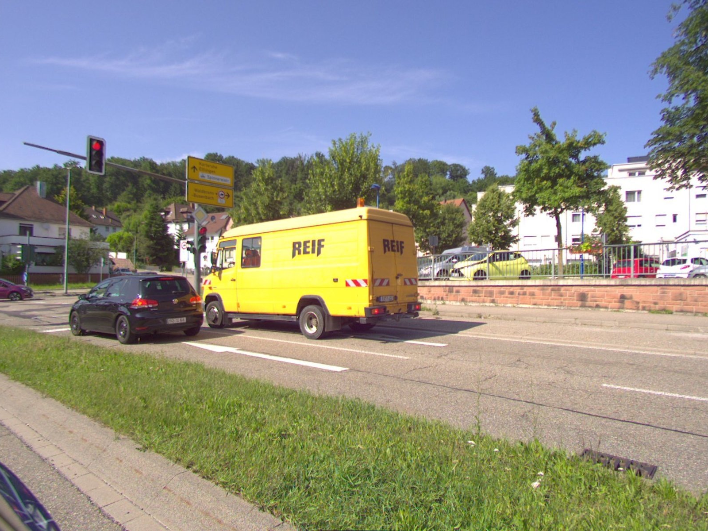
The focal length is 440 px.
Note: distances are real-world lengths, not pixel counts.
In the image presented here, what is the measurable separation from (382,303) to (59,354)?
5659 millimetres

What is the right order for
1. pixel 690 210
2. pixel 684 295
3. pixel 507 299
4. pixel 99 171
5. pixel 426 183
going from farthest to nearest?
pixel 690 210 > pixel 426 183 > pixel 99 171 > pixel 507 299 > pixel 684 295

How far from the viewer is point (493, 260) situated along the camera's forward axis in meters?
16.1

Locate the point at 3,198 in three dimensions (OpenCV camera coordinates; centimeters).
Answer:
(-4235, -783, 5387)

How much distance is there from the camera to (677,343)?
8.28 metres

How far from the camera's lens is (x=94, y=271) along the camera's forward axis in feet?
177

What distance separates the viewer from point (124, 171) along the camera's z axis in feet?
57.0

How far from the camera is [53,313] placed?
18367mm

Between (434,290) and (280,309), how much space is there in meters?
8.48

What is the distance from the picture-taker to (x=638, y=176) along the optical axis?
48432 mm

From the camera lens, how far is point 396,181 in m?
27.2

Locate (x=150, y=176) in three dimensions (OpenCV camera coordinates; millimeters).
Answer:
(-8260, -3506, 17993)

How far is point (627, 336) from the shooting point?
9122mm

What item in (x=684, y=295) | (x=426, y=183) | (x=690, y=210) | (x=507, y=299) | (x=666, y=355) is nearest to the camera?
(x=666, y=355)

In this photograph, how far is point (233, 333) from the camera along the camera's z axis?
36.6 feet

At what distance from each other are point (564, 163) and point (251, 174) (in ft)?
75.7

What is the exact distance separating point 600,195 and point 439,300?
272 inches

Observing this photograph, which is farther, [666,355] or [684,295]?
[684,295]

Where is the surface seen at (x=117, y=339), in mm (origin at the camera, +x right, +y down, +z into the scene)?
(-5006, 1521, 9399)

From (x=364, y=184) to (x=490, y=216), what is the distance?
20864 millimetres

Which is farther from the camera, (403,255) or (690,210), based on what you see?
(690,210)

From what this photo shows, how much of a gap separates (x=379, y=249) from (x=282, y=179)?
2526cm

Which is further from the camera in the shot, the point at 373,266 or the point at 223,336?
the point at 223,336
